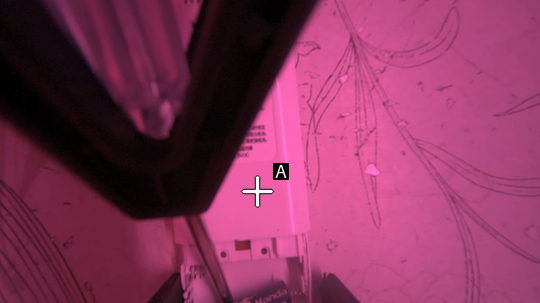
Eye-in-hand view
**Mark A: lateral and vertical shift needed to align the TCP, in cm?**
right by 0.2, then up by 4.2

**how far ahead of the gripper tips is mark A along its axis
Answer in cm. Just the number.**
0.7

